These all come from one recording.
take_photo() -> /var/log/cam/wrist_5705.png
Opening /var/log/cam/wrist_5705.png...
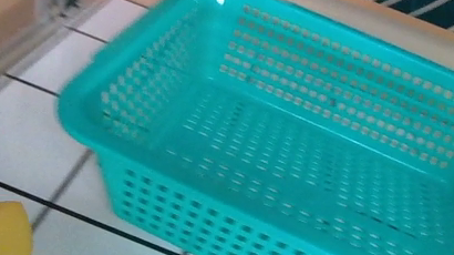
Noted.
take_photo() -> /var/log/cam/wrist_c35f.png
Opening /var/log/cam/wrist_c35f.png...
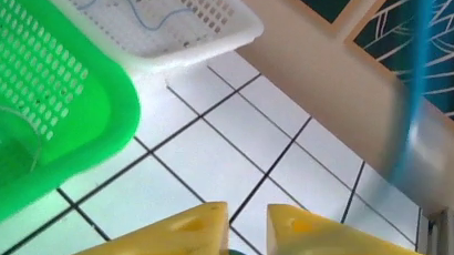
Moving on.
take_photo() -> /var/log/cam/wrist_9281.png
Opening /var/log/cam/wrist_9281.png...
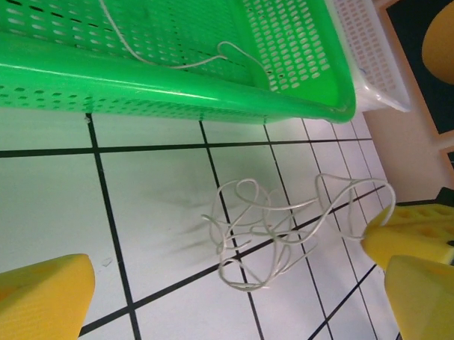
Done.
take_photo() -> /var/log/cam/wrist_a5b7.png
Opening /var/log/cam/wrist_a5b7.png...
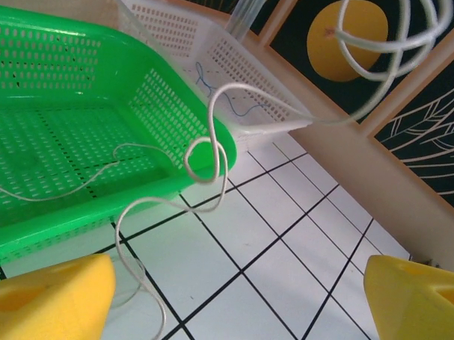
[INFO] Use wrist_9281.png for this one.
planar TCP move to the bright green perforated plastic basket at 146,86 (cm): 3 left; 5 up
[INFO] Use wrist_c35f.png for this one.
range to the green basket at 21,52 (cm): 35
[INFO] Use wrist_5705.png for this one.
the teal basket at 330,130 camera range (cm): 45
